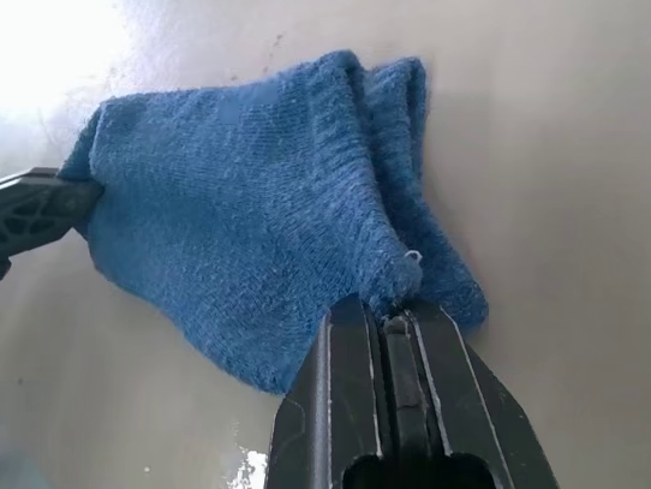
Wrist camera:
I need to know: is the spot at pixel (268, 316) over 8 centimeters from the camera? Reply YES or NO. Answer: YES
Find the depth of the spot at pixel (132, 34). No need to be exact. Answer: ~29 centimeters
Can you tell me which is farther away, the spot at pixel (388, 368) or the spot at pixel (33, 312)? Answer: The spot at pixel (33, 312)
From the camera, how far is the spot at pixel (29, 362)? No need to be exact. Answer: ~26 centimeters
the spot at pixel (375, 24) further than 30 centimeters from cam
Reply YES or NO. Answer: NO
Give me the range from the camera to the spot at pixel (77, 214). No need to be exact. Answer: ~20 centimeters
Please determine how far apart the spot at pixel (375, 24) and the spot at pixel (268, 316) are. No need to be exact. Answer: ~11 centimeters
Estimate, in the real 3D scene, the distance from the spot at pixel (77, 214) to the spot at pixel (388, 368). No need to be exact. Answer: ~18 centimeters
